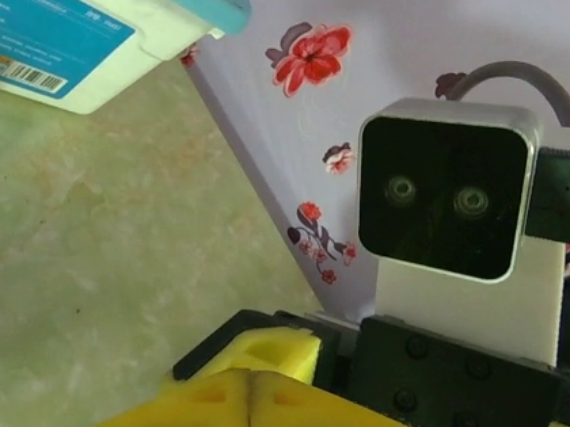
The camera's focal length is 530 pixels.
Which is nearer to the camera, would you say: the spot at [181, 134] or the spot at [26, 99]?
[a] the spot at [26, 99] [b] the spot at [181, 134]

[a] the spot at [26, 99]

The spot at [266, 293] is how far from the camera?
[a] 35 centimetres [b] 59 centimetres

[b] 59 centimetres

what depth is the spot at [501, 309] at
[a] 29 centimetres [b] 15 centimetres

[b] 15 centimetres

How far back from the lens is the spot at [98, 302]?
[a] 84 centimetres [b] 18 centimetres [c] 39 centimetres

[c] 39 centimetres

is the spot at [53, 37] closer than 18 centimetres to the camera
[a] No [b] Yes

[a] No

